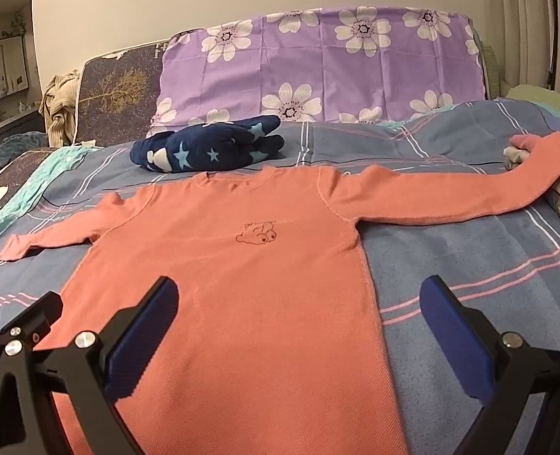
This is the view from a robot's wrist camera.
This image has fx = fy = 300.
The spot at pixel (484, 39) appears at a camera distance of 1070mm.
In this image, the depth of the spot at pixel (395, 409) is roughly 169mm.
From where the picture was taken, the spot at pixel (194, 121) is about 1110mm away.
The scene depth at the spot at pixel (50, 276) is 347mm.
